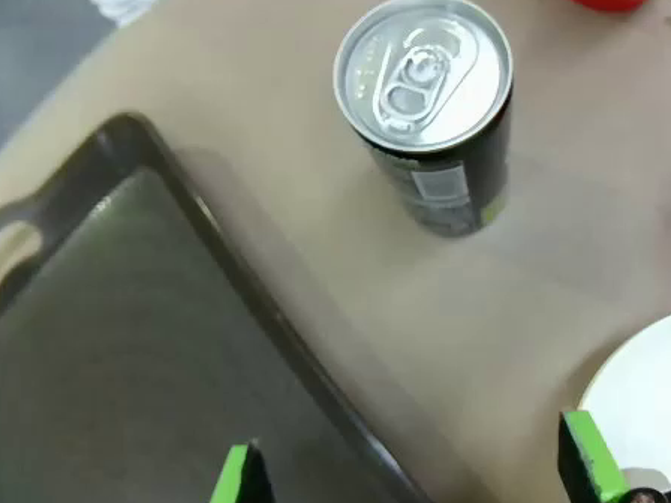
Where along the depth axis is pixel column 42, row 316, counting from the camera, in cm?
I'd estimate 26.5 centimetres.
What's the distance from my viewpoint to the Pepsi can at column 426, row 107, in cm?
15.6 centimetres.
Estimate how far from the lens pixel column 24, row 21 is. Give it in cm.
Estimated at 137.4 centimetres.
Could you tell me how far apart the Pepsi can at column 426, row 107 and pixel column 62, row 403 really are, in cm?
Best guess: 23.0 centimetres.
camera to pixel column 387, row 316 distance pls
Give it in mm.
244 millimetres or so.
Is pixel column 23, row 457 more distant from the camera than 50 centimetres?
Nope.
